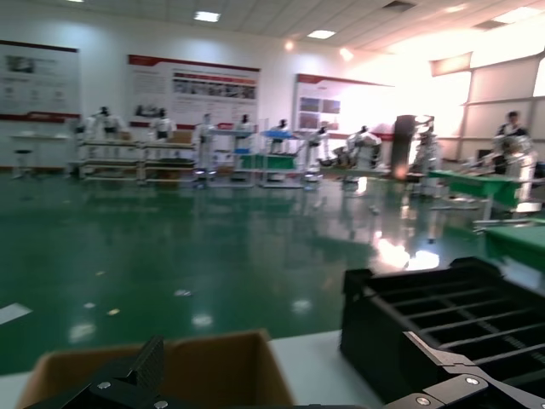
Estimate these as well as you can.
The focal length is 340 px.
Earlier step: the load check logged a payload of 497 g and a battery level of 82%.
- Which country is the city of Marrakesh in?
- Marrakesh is in Morocco.
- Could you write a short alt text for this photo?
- A robot gripper's view over a table into a large, bright workshop with workstations and posters along the far wall.
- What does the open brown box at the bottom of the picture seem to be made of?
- Cardboard
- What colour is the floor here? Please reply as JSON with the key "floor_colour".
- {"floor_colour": "green"}
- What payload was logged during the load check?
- 497 g
- In this photo, does the container @ <426, 315> lie less than 1 m from the point the shot was taken from?
- Yes
